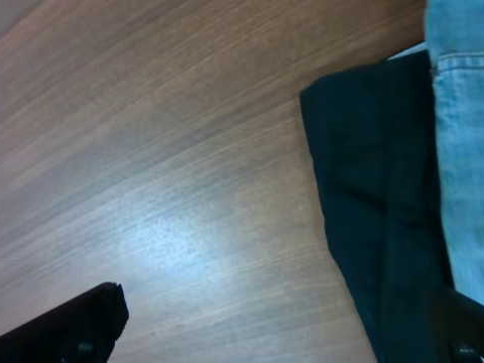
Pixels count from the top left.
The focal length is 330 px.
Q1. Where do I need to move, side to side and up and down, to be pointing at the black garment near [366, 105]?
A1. Right 6.0 cm, then up 2.6 cm

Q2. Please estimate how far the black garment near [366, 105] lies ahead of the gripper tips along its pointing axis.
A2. Approx. 14.7 cm

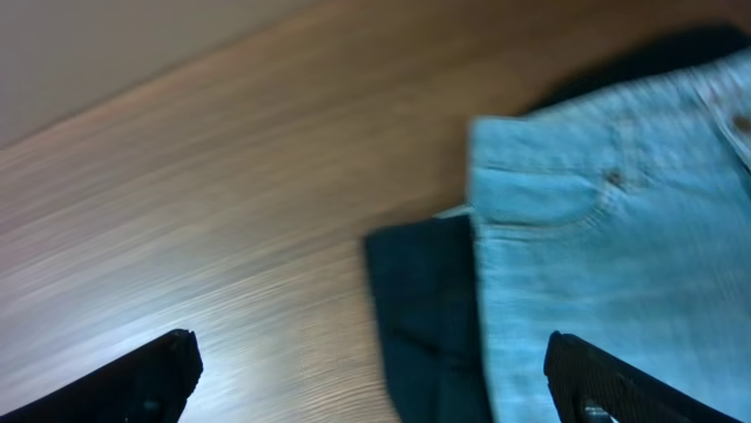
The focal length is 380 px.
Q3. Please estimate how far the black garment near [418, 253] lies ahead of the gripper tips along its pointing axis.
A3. Approx. 17.2 cm

